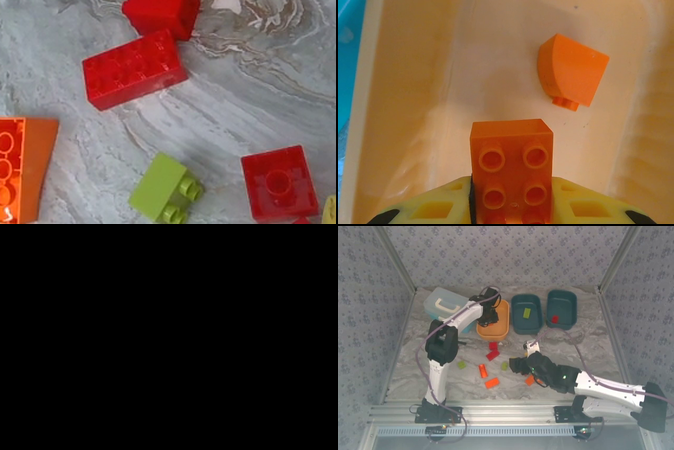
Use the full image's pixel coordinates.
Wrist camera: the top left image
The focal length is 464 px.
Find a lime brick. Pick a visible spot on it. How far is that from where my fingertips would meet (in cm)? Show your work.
Where the fingertips would meet: pixel (159, 222), depth ≈ 9.3 cm
Lime brick: pixel (167, 190), depth ≈ 23.6 cm
Forward = object depth - fingertip depth = 23.6 - 9.3 = 14.3 cm
Right of the fingertips ≈ 0.6 cm
Down from the fingertips ≈ 3.8 cm
Total distance = sqrt(forward^2 + right^2 + down^2) = sqrt(14.3^2 + 0.6^2 + 3.8^2) = 14.8 cm
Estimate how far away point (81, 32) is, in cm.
35.0
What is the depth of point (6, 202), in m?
0.279
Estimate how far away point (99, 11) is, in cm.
35.3
